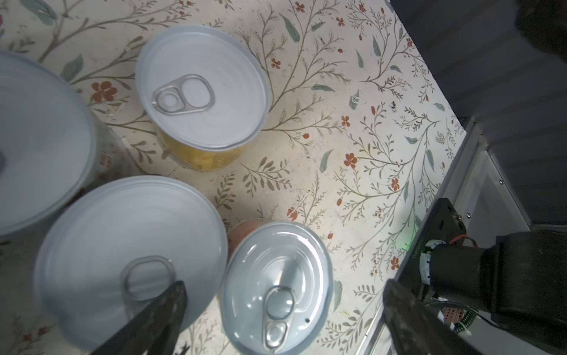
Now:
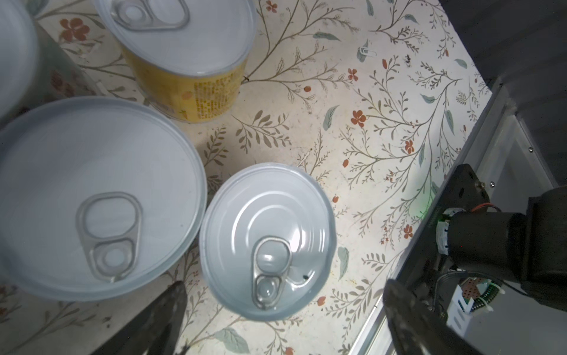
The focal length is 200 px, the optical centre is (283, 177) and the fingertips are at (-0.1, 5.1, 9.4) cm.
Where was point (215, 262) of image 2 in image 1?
[231, 312]
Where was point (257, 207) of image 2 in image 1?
[266, 261]
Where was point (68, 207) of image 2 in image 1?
[113, 272]
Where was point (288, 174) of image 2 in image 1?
[292, 229]
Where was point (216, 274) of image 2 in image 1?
[232, 324]
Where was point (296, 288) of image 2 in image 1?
[299, 331]
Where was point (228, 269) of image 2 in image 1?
[242, 318]
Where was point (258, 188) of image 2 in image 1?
[268, 244]
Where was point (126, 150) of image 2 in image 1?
[161, 219]
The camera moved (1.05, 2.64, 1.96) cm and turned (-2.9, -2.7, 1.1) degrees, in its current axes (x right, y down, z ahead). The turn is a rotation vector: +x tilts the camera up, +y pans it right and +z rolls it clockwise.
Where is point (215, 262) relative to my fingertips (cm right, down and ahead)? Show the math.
In image 1: (231, 312)
Lens distortion: small, but non-square pixels can throw off triangulation
Depth ≈ 9.3 cm
Right of the camera ≈ -3.2 cm
Down from the camera ≈ 3.7 cm
Offset = (right, down, depth) − fingertips = (-3.2, 3.7, 9.3) − (-0.1, 5.1, 9.4) = (-3.1, -1.4, -0.1) cm
Between the fingers? maybe
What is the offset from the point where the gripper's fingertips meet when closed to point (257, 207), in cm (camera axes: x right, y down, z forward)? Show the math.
In image 1: (266, 261)
Lens distortion: small, but non-square pixels can throw off triangulation
Depth ≈ 10.4 cm
Right of the camera = (x − centre x) × depth ÷ focal length = (257 − 283) × 10.4 ÷ 200 = -1.4 cm
Down from the camera = (y − centre y) × depth ÷ focal length = (207 − 177) × 10.4 ÷ 200 = 1.6 cm
Offset = (right, down, depth) − fingertips = (-1.4, 1.6, 10.4) − (-0.1, 5.1, 9.4) = (-1.3, -3.5, 1.0) cm
Between the fingers? no
